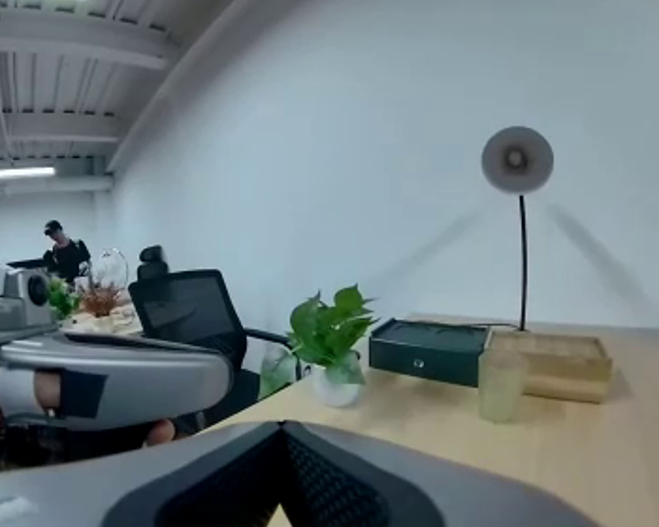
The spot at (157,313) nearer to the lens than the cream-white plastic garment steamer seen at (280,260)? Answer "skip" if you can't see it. skip
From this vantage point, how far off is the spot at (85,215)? About 3.48 m.
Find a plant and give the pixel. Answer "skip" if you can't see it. (328,332)
